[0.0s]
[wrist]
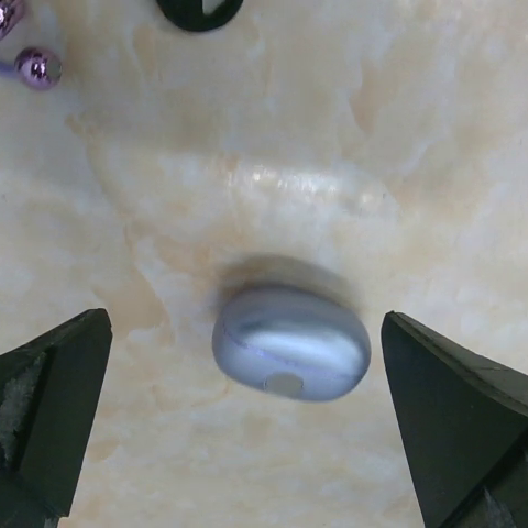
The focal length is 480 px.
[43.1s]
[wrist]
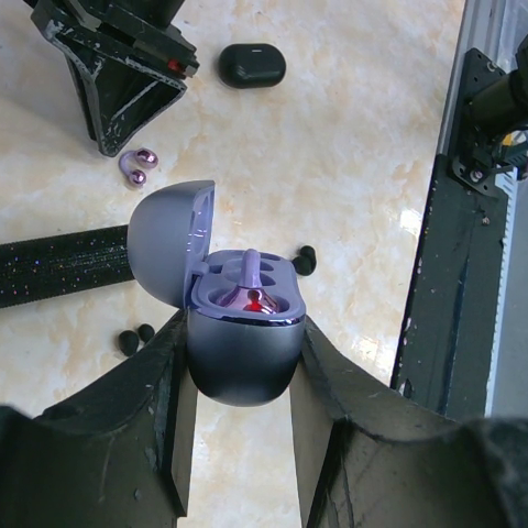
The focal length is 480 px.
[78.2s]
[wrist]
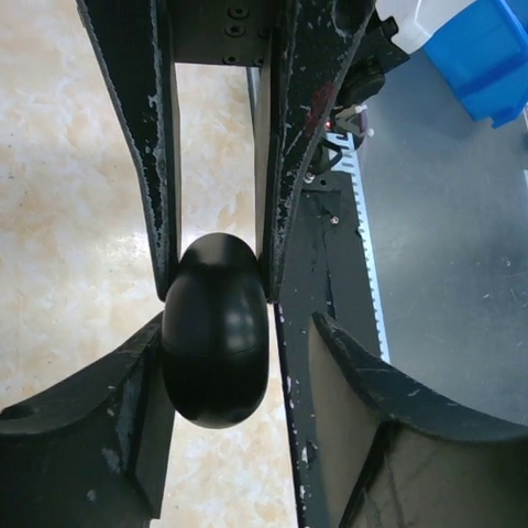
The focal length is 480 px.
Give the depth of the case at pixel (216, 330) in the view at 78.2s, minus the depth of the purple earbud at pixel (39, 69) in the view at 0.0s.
-3.8 cm.

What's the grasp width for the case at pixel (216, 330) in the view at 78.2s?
2.4 cm.

